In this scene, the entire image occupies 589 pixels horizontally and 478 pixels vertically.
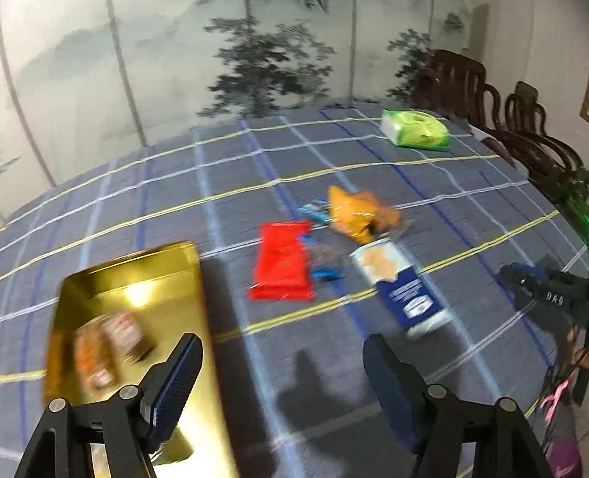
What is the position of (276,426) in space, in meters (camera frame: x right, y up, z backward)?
(-0.013, -0.150, -0.179)

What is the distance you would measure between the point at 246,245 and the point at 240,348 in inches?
5.07

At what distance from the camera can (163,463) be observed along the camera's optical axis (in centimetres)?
14.7

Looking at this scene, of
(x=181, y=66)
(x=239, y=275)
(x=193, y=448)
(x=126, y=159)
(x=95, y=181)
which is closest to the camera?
(x=193, y=448)

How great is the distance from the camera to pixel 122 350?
0.20 metres

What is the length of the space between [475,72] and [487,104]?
0.23m

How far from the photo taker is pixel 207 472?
147mm

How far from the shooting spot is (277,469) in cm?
15.2

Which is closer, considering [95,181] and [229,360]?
[229,360]

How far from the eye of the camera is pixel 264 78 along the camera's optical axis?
0.97m

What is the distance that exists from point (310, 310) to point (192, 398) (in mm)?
140

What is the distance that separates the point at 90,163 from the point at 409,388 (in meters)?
1.29

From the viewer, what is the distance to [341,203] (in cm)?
31.3

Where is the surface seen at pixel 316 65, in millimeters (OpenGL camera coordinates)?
(102, 773, -1015)

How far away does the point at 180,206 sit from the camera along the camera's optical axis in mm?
374

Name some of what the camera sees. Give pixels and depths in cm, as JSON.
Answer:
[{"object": "gold-lined tin box", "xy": [179, 305], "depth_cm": 25.8}, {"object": "orange packet", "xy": [355, 210], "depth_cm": 30.1}, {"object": "red packet", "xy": [283, 261], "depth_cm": 28.4}, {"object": "blue-and-white cracker bag", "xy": [403, 285], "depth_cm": 25.8}]

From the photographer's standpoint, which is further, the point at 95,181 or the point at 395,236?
the point at 95,181

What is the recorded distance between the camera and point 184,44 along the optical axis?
0.75 metres
